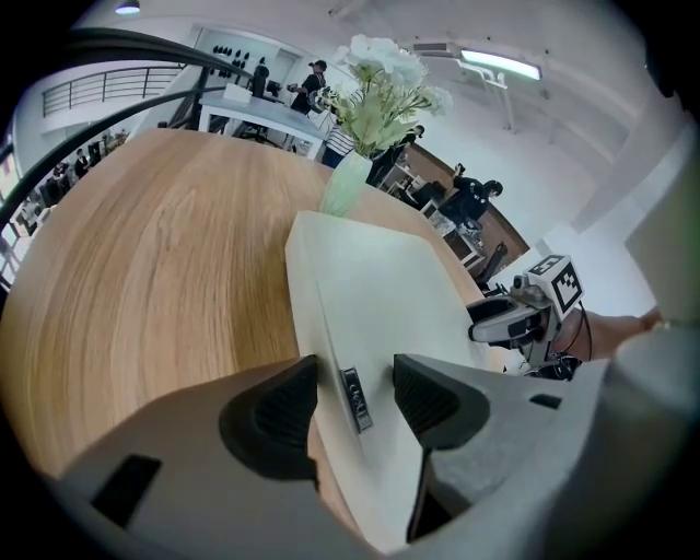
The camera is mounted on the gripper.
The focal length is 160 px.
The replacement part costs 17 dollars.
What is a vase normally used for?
Holding and displaying flowers
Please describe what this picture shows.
A wide-angle view shows gripper jaws around the edge of a pale, flat, box-like object on a wooden table, with a vase of flowers, another gripper and a busy workspace beyond.
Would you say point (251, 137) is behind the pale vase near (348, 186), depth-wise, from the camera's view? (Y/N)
Y
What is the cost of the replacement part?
The replacement part costs 17 dollars.
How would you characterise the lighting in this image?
The scene is brightly lit, with a lit ceiling light visible overhead.
